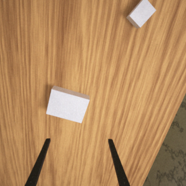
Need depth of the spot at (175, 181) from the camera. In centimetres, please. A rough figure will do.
61 cm
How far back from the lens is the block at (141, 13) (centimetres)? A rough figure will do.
28 cm
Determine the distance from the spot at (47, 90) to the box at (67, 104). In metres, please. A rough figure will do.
0.07 m
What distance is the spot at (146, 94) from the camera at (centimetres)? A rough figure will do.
38 cm
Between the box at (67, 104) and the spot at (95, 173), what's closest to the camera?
The box at (67, 104)
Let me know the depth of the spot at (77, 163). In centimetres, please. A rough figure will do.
47 cm
